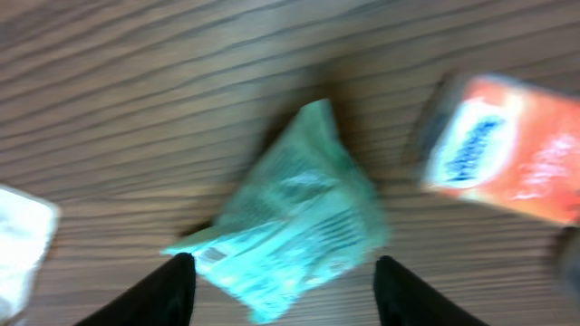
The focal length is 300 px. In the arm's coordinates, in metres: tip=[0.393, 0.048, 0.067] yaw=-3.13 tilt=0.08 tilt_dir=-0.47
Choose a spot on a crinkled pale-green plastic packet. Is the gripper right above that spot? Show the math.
Crinkled pale-green plastic packet: pixel (299, 229)
Spot straight below the gripper: (293, 211)
Gap right in the image ≈ 0.003 m
Gap up in the image ≈ -0.009 m
Image right, in the arm's axes = (cos(yaw), sin(yaw)) = (cos(-3.13), sin(-3.13)) = (-1.000, -0.012)
Image up, in the arm's axes = (-sin(yaw), cos(yaw)) = (0.012, -1.000)
Move = gap right · image right + gap up · image up = 0.003 · (-1.000, -0.012) + (-0.009) · (0.012, -1.000) = (-0.003, 0.009) m
New position = tip + move = (0.393, 0.048) + (-0.003, 0.009) = (0.390, 0.057) m
Length of the move = √((-0.003)² + 0.009²) = 0.009 m
Lined up (within 0.02 m)? 0.009 < 0.02, so yes
